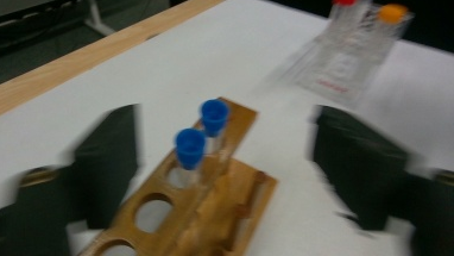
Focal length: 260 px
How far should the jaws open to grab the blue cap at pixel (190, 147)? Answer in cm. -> Roughly 1.4 centimeters.
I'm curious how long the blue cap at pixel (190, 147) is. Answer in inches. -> Roughly 0.9 inches.
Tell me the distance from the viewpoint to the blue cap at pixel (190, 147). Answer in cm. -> Roughly 13.3 centimeters.
